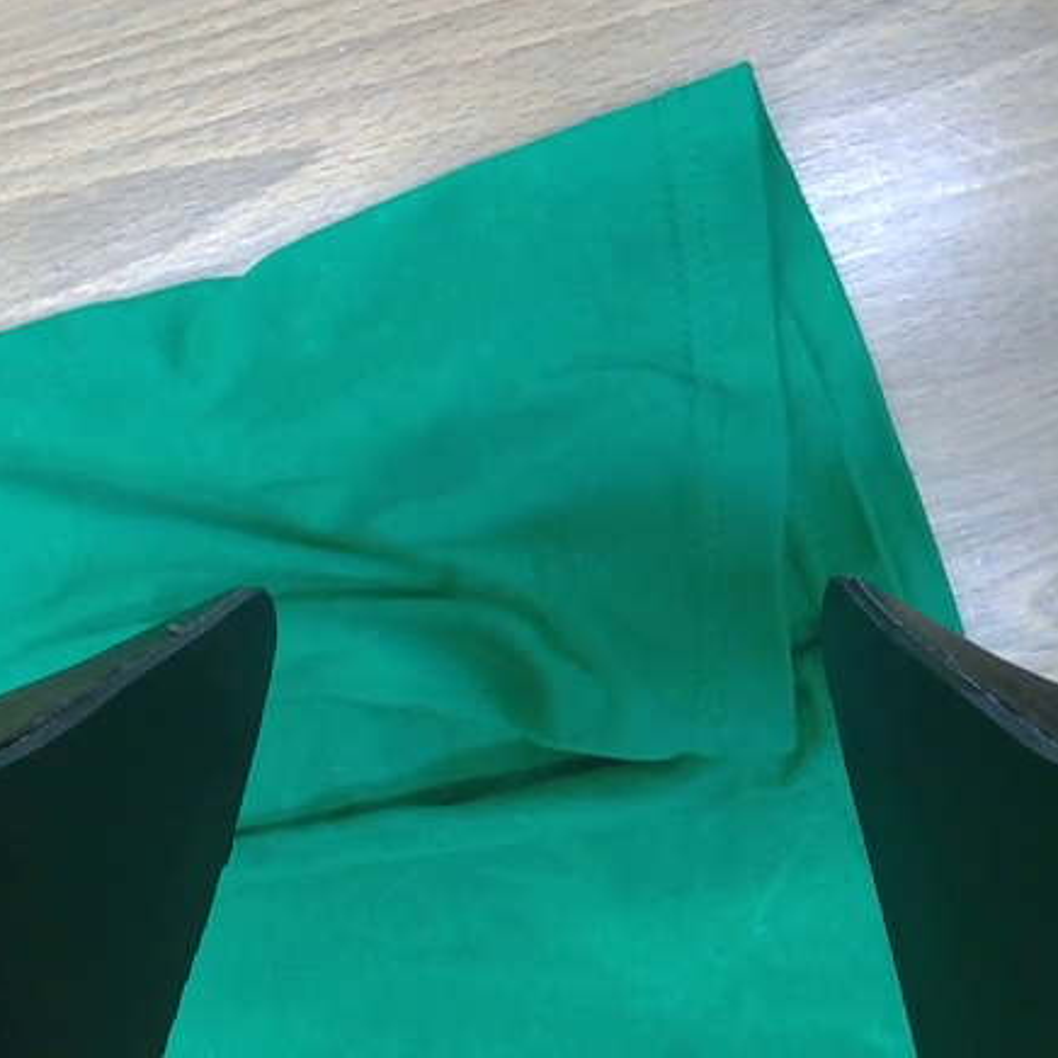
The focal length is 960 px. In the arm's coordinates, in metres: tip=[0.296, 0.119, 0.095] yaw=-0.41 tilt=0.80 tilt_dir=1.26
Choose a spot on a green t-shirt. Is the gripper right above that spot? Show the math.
Green t-shirt: at (537, 433)
Going straight down, the gripper lands at: (586, 545)
Error right in the image ≈ -0.010 m
Error up in the image ≈ 0.026 m
Image right, in the arm's axes = (cos(yaw), sin(yaw)) = (cos(-0.41), sin(-0.41)) = (0.917, -0.399)
Image up, in the arm's axes = (-sin(yaw), cos(yaw)) = (0.399, 0.917)
Move = error right · image right + error up · image up = -0.010 · (0.917, -0.399) + 0.026 · (0.399, 0.917) = (0.001, 0.028) m
Goal = tip + move = (0.296, 0.119) + (0.001, 0.028) = (0.297, 0.147) m
Length of the move = √(0.001² + 0.028²) = 0.028 m
Lined up (within 0.02 m)? 0.028 ≥ 0.02, so no
